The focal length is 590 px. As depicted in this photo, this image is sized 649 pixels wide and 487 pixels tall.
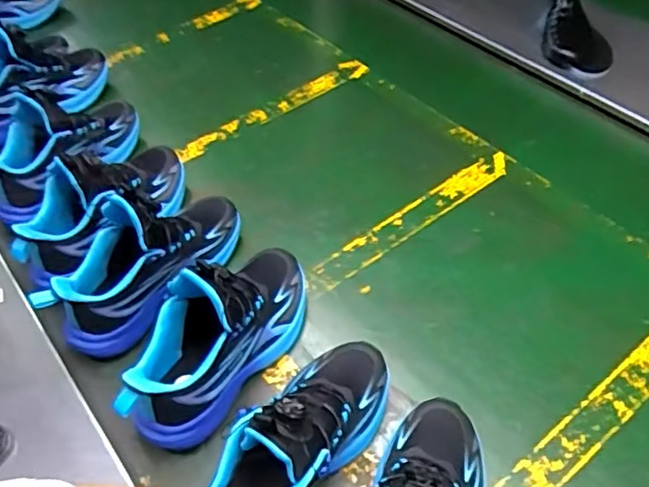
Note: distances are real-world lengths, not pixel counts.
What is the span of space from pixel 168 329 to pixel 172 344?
1.7 cm

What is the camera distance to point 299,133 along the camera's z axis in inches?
34.54

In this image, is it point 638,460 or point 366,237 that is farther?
point 366,237

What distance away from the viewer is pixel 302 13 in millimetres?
1368

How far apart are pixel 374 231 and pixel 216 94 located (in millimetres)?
372

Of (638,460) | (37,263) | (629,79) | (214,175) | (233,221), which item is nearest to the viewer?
(638,460)

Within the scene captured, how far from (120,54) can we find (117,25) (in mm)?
150

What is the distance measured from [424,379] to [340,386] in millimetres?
113

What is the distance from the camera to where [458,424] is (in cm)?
52.5

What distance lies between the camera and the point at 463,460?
0.505 metres

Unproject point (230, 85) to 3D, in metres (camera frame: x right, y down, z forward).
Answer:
(-0.150, -0.251, 0.929)

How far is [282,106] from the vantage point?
0.906 m

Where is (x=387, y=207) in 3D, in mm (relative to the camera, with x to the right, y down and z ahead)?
(80, -45, 757)

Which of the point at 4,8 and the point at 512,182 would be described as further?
the point at 4,8

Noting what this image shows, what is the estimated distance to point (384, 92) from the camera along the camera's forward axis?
921 mm

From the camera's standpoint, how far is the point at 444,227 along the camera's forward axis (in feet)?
2.438

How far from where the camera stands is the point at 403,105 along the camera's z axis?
89.6cm

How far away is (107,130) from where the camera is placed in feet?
2.573

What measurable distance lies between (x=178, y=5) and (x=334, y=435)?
2.979 ft

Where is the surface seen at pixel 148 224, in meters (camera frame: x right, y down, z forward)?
(-0.178, -0.019, 0.587)

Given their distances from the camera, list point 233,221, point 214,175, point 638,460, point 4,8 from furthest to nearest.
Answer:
point 4,8 > point 214,175 > point 233,221 > point 638,460

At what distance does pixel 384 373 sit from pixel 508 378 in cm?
13.4
